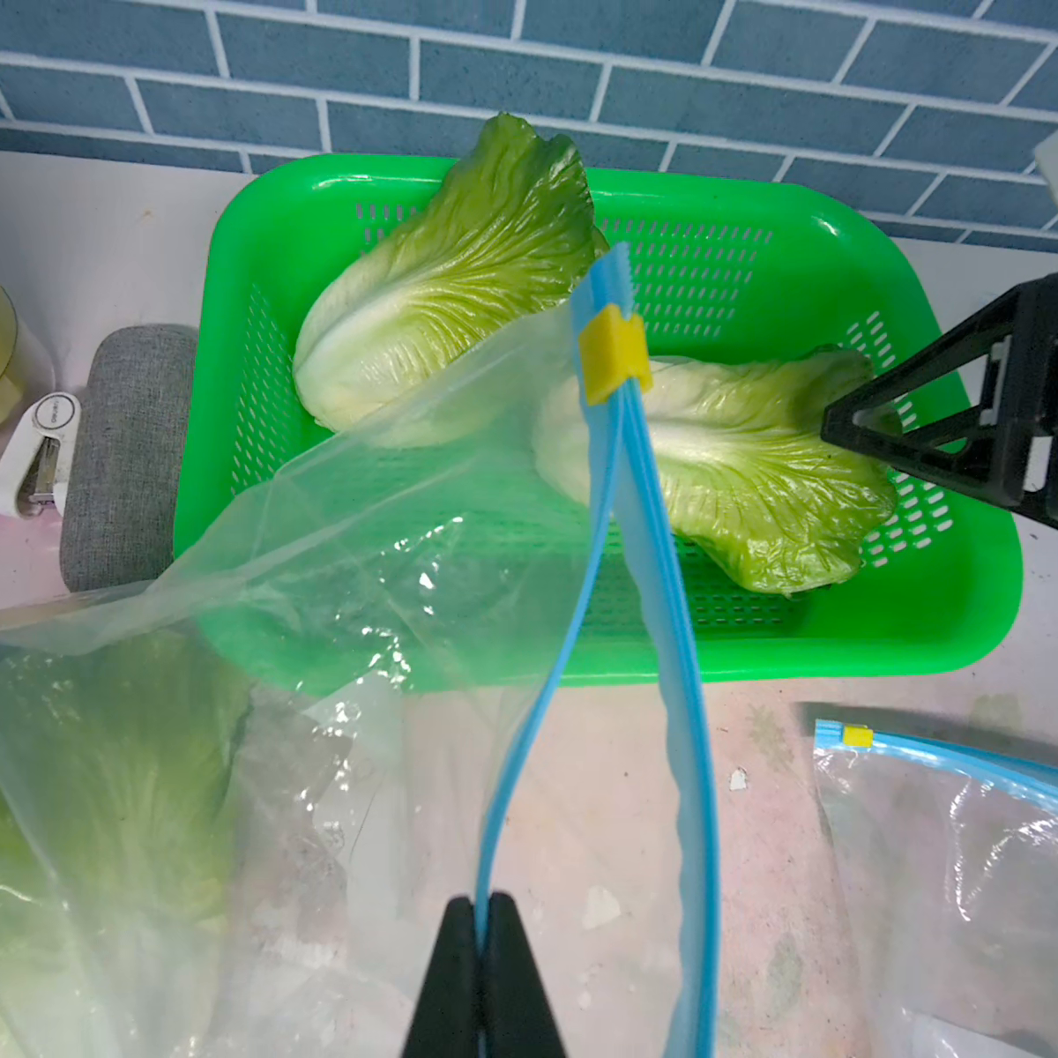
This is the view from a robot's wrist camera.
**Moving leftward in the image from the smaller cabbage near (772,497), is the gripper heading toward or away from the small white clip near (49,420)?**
Toward.

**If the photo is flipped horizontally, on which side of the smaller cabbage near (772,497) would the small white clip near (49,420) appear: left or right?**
Right.

